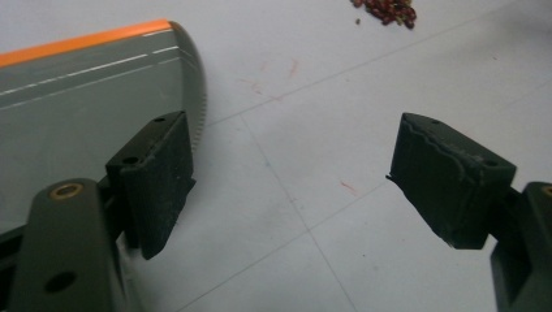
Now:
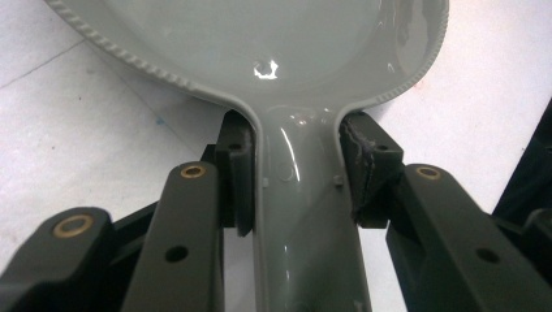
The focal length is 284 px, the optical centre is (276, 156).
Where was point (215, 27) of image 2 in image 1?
[314, 118]
